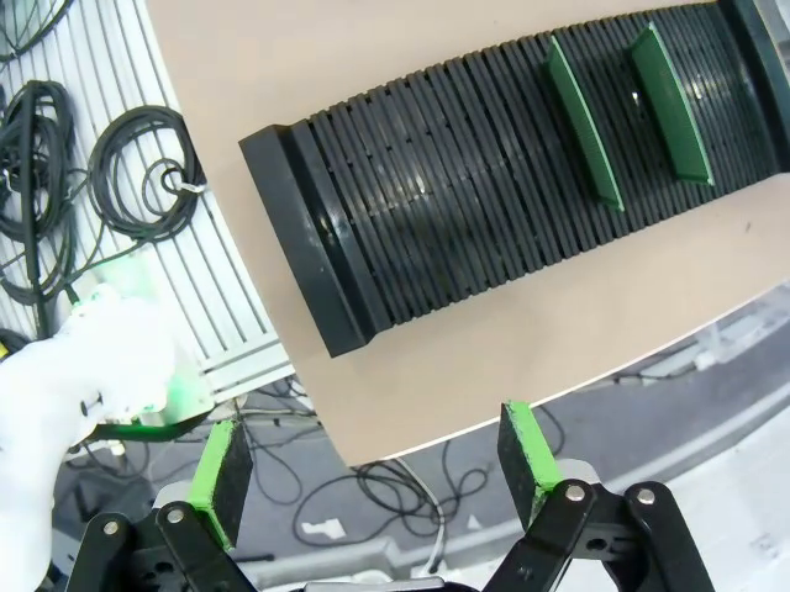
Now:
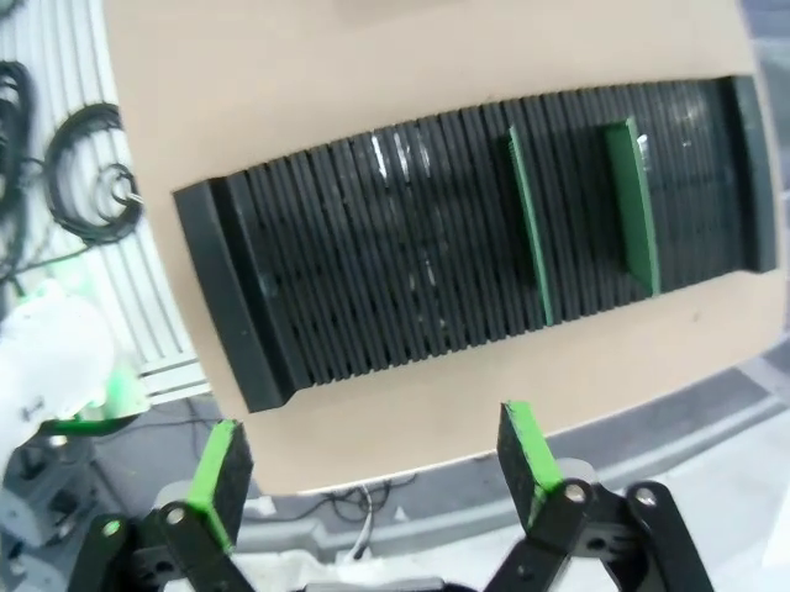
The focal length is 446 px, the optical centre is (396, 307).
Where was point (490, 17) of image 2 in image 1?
out of view
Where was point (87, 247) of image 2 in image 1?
[138, 244]
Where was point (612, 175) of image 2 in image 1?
[648, 91]
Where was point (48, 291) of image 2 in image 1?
[102, 294]
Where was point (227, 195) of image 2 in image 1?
[294, 143]
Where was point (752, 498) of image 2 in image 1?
out of view
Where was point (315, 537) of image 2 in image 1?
[387, 555]
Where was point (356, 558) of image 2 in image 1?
[431, 572]
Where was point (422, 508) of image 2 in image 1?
[495, 514]
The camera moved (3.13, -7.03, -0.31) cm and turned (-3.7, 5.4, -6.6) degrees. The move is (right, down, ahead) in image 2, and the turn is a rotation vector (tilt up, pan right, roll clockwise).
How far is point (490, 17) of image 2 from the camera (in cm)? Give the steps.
In image 1: out of view, so can't triangulate
Depth by eye ≈ 29.0 cm
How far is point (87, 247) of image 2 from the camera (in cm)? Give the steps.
In image 1: (138, 244)
Lens distortion: too large to triangulate
Depth by eye ≈ 45.8 cm
